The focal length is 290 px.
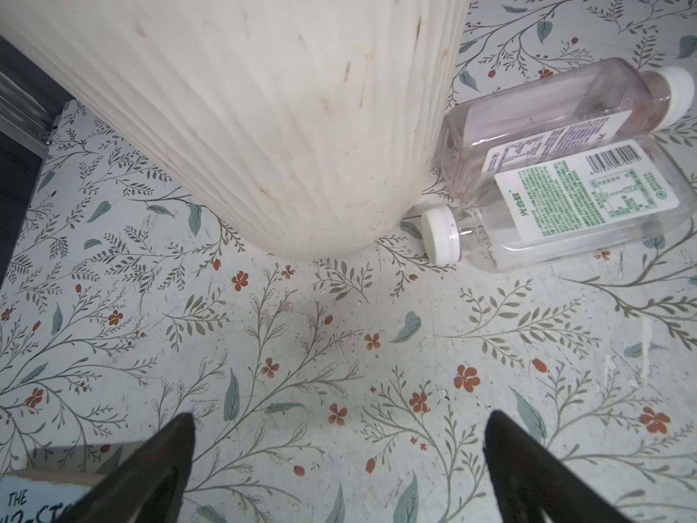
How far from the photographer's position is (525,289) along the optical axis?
0.221 metres

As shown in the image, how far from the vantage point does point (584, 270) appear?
0.219 m

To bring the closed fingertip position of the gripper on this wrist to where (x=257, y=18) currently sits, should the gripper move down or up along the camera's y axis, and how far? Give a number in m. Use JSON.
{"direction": "up", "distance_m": 0.117}

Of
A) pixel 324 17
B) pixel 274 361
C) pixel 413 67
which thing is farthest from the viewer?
pixel 274 361

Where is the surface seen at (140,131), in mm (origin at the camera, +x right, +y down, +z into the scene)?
(-92, -54, 126)

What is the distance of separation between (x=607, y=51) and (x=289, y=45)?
13.68 inches

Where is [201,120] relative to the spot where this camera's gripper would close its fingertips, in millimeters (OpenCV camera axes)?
(-54, -102, 18)

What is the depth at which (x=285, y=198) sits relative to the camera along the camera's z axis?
6.52 inches

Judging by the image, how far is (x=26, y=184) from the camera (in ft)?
1.403

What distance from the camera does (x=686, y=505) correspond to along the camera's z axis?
0.167m

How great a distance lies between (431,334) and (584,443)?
10.3cm

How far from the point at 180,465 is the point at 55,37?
12.8cm

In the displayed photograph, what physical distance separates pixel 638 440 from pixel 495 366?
8.1 cm

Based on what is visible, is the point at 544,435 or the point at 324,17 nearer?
the point at 324,17

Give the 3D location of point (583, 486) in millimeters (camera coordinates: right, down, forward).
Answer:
(52, 47, 68)

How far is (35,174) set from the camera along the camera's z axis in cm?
44.3

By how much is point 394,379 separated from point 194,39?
20.6cm

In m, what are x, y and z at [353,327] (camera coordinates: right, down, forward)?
(0.003, 0.048, 0.231)

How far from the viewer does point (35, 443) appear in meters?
0.238

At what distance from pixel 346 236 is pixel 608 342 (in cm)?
18.7

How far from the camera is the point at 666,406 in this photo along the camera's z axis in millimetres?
184

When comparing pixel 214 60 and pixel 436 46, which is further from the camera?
pixel 436 46

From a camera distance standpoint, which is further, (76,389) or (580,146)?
(76,389)

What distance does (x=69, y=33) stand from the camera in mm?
85

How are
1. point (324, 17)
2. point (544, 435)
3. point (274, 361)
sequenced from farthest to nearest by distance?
point (274, 361), point (544, 435), point (324, 17)

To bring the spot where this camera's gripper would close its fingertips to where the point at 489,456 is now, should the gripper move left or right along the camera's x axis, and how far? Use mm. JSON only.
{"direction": "right", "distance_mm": 48}

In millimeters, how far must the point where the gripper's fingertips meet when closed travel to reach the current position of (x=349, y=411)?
125
